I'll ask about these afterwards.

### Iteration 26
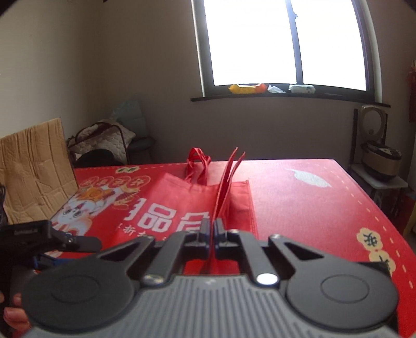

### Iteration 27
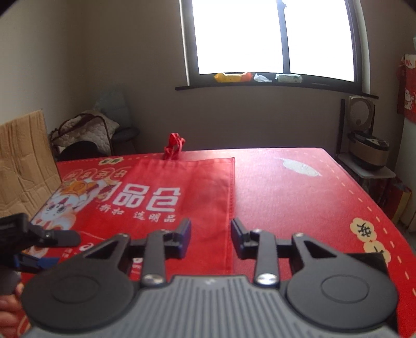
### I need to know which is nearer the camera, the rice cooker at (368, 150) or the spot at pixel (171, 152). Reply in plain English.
Of the rice cooker at (368, 150) and the spot at pixel (171, 152), the one in front from the camera's view is the spot at pixel (171, 152).

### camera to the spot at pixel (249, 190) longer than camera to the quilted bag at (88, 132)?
no

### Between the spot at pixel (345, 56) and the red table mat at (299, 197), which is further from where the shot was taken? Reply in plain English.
Out of the red table mat at (299, 197) and the spot at pixel (345, 56), the one further from the camera is the spot at pixel (345, 56).

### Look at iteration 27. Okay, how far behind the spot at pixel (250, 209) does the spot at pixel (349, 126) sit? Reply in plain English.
From the camera, the spot at pixel (349, 126) is more distant than the spot at pixel (250, 209) by 810mm.

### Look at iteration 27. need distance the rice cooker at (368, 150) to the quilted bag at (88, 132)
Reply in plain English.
Straight-line distance, the rice cooker at (368, 150) to the quilted bag at (88, 132): 1737mm.

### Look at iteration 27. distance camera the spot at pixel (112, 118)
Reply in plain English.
In camera coordinates, the spot at pixel (112, 118) has a depth of 1162mm.

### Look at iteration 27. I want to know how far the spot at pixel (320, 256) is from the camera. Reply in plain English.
From the lens, the spot at pixel (320, 256) is about 71mm away.

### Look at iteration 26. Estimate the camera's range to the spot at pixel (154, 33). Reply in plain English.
The camera sees the spot at pixel (154, 33) at a depth of 1066mm.

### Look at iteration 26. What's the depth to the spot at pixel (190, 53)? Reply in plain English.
The camera sees the spot at pixel (190, 53) at a depth of 1122mm.

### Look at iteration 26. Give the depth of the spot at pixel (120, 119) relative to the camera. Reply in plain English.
Looking through the camera, the spot at pixel (120, 119) is about 1265mm away.

